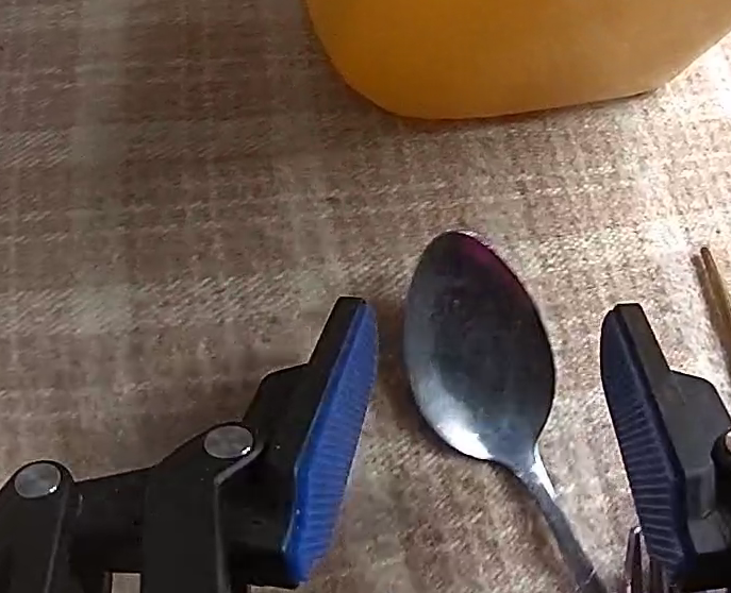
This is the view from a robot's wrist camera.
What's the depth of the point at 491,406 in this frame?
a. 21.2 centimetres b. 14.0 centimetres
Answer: b
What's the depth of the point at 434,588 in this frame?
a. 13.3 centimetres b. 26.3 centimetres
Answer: a
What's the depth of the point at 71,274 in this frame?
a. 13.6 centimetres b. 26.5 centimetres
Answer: a
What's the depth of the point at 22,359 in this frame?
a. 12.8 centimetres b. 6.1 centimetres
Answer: a
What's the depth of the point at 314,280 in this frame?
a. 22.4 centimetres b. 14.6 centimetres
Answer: b
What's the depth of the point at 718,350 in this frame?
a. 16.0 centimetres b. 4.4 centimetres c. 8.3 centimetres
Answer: a
